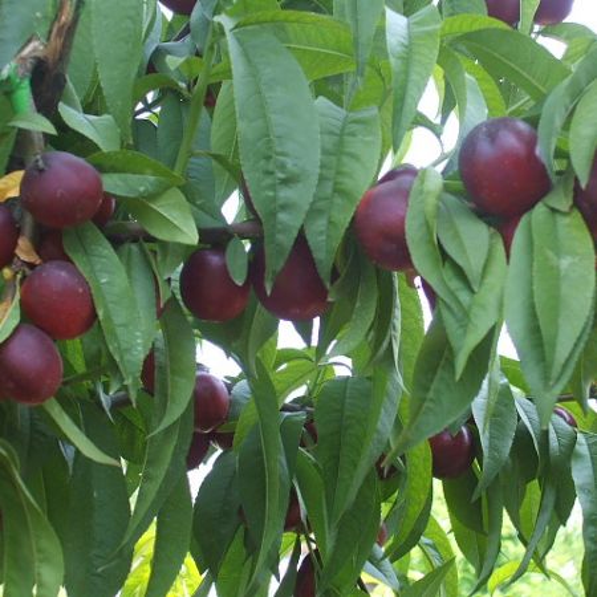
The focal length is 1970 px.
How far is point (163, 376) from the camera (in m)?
1.255
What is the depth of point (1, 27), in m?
1.221
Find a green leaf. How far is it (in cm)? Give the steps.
Location: (273, 137)
Endpoints: (258, 31), (271, 283)
Apparent size = √((271 − 258)² + (283 − 31)²) = 252 px
Real size ≈ 15.0 cm
Depth = focal length × real size ÷ apparent size = 1970 × 15.0 ÷ 252 = 117.3 cm
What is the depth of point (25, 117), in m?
1.199
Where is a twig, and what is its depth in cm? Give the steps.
Location: (204, 234)
Endpoints: (106, 232), (262, 231)
Apparent size = √((262 − 106)² + (232 − 231)²) = 156 px
Real size ≈ 9.9 cm
Depth = focal length × real size ÷ apparent size = 1970 × 9.9 ÷ 156 = 125.0 cm
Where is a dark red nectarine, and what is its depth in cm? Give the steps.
Location: (386, 220)
Endpoints: (381, 267), (393, 170)
Apparent size = √((393 − 381)² + (267 − 170)²) = 98 px
Real size ≈ 5.8 cm
Depth = focal length × real size ÷ apparent size = 1970 × 5.8 ÷ 98 = 116.6 cm
